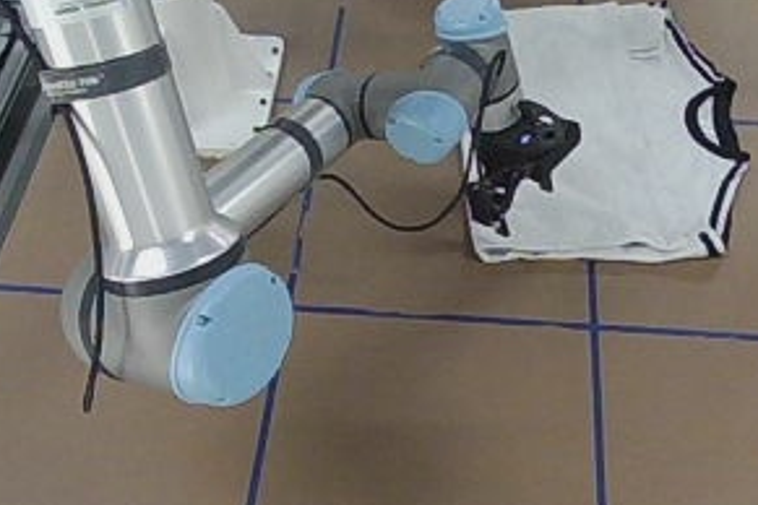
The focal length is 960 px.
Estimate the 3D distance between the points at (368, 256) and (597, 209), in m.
0.320
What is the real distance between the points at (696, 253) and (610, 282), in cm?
12.9
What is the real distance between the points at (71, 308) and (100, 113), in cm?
20.3
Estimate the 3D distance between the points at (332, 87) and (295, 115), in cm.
6.6
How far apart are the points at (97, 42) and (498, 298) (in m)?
0.706
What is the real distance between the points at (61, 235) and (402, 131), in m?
0.572
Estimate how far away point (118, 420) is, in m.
1.157
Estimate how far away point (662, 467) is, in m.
1.120
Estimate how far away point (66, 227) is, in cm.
132.7
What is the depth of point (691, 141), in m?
1.429
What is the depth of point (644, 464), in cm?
112.1
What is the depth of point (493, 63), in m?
1.042
